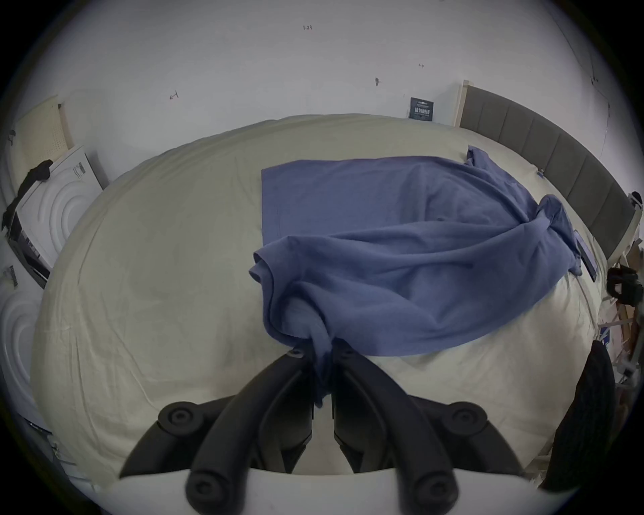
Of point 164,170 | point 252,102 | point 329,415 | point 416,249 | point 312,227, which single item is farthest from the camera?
point 252,102

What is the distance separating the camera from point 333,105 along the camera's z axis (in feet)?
2.400

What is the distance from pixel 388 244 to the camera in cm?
17.7

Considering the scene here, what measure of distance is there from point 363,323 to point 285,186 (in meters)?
0.222

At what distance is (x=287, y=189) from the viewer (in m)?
0.256

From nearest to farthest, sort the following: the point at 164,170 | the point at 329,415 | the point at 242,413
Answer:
the point at 242,413, the point at 329,415, the point at 164,170

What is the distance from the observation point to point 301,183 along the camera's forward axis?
266mm

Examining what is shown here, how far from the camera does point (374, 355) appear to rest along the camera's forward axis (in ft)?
0.381

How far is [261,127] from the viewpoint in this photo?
0.562 metres

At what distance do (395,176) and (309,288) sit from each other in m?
0.243

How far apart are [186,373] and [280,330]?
0.307ft

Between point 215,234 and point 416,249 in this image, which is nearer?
point 416,249

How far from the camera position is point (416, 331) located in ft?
0.401

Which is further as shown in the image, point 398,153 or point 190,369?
point 398,153

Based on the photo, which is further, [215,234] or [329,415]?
[215,234]

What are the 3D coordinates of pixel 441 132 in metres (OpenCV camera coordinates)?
(0.485, -0.515, 0.566)

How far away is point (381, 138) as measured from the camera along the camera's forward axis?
16.71 inches

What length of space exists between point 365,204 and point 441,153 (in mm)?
366

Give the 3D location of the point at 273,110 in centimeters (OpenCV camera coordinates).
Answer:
(-22.5, -68.7, 69.6)

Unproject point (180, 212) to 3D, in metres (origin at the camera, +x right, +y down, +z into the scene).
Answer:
(-0.227, -0.074, 0.246)

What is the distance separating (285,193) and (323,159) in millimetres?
133

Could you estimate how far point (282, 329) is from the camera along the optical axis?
0.439ft

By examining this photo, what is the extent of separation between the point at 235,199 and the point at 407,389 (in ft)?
0.980
